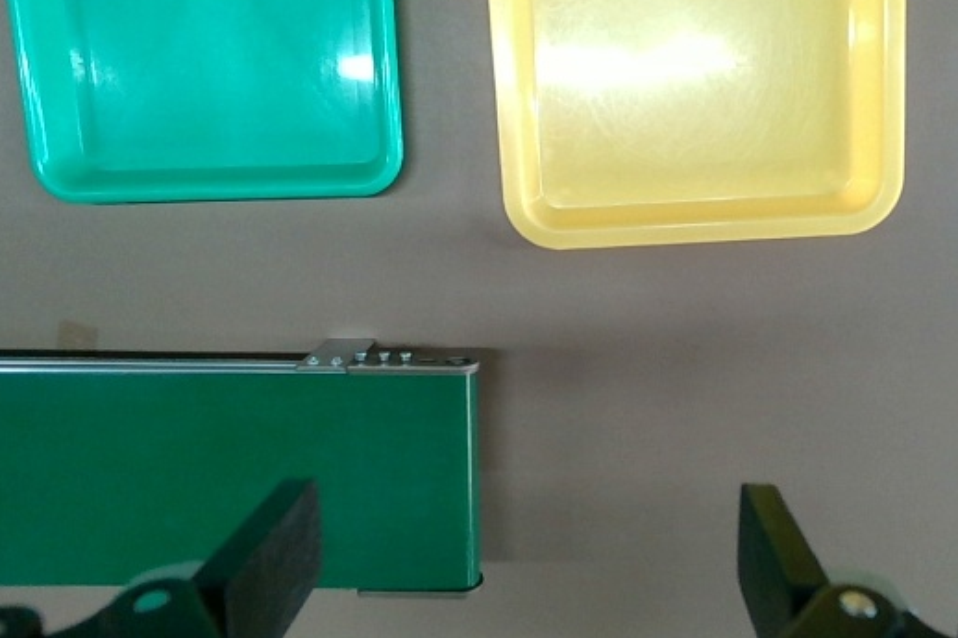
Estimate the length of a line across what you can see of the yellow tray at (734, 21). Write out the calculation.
Physical size ≈ 26.4 cm
Edge pixels: (492, 21), (903, 21)
Size in pixels = 903 - 492 = 411 px
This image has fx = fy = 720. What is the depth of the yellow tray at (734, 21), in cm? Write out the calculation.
Depth = focal length × physical size / size in pixels = 720 × 26.4 / 411 = 46.2 cm
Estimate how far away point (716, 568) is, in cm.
54.1
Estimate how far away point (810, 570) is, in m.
0.115
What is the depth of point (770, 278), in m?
0.506
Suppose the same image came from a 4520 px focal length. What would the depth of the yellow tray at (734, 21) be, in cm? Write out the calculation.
Depth = focal length × physical size / size in pixels = 4520 × 26.4 / 411 = 290.3 cm
